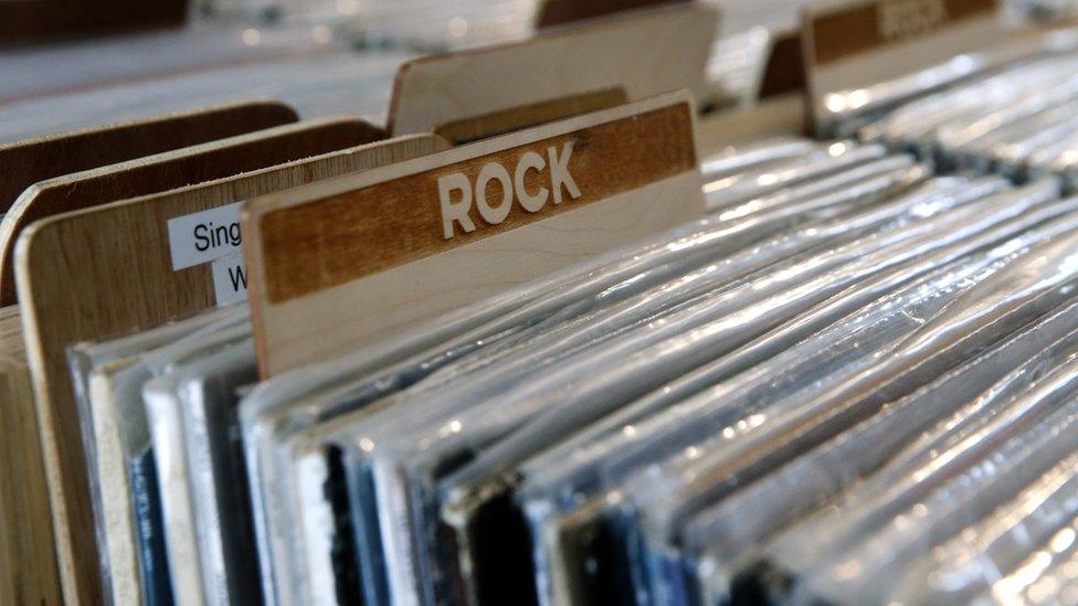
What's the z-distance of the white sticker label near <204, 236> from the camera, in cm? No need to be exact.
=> approximately 60 cm
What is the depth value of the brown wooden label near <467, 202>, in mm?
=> approximately 594 mm
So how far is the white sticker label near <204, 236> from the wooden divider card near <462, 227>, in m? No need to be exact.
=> approximately 0.08 m
